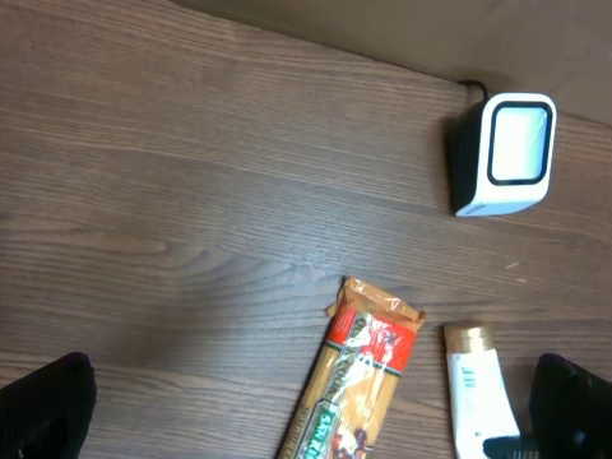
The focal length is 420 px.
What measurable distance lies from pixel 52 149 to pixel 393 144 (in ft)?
1.184

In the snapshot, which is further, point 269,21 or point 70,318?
point 269,21

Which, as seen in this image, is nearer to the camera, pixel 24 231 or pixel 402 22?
pixel 24 231

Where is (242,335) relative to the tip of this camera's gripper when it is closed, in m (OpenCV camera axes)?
(-0.063, 0.074, 0.326)

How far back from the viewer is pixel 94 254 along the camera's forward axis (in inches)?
15.85

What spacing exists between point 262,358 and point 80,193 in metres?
0.245

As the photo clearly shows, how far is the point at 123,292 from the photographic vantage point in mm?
403

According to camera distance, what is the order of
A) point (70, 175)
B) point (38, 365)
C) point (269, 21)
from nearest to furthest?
1. point (38, 365)
2. point (70, 175)
3. point (269, 21)

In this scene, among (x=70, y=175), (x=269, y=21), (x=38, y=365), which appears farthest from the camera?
(x=269, y=21)

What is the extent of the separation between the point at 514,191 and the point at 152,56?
40.9cm

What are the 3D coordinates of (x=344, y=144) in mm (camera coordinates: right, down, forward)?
(44, -96, 471)

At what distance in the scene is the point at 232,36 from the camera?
0.461 metres

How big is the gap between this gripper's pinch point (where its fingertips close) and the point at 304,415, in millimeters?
342

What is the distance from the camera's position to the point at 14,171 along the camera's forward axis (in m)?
0.398

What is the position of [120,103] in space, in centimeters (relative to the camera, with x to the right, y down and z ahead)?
(-19.1, -13.0, 42.6)

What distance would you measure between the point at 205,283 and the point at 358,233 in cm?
17.2

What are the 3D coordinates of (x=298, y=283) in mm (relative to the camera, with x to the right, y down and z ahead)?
(-7, 57, 439)

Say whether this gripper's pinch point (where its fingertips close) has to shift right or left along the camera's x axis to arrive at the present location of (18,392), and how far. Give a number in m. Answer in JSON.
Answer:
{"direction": "left", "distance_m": 0.052}

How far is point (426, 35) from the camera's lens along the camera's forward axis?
445 millimetres

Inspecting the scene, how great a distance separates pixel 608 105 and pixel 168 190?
0.535 m

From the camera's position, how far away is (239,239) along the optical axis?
0.433 meters

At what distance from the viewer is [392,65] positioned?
49.8 cm

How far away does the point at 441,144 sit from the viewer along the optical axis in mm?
496

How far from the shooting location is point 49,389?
80 mm

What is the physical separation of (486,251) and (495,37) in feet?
0.772

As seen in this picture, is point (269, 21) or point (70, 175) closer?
point (70, 175)

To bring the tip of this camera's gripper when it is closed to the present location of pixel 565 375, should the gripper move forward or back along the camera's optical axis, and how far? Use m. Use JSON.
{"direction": "back", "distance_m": 0.019}
